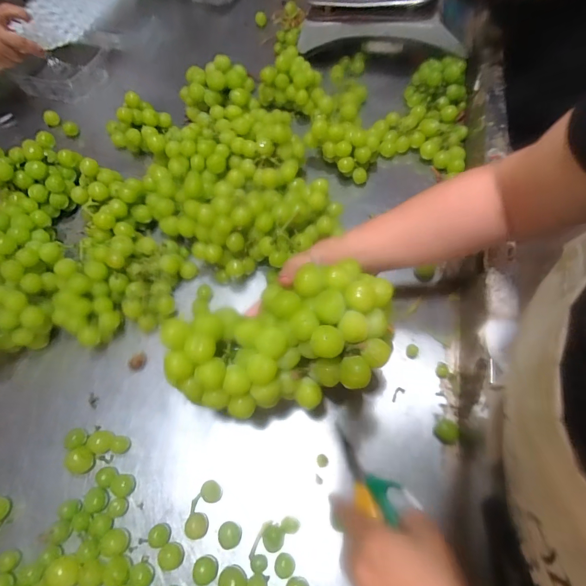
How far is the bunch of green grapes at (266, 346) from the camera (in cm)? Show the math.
Edge pixels: (164, 358), (392, 329)
Physical span ≈ 21.4 cm
Span in pixels = sqrt((392 - 164)^2 + (358 - 329)^2) = 230 px
Focal length ≈ 360 px
Distance from the camera = focal length * physical span / span in pixels = 360 * 21.4 / 230 = 33.5 cm
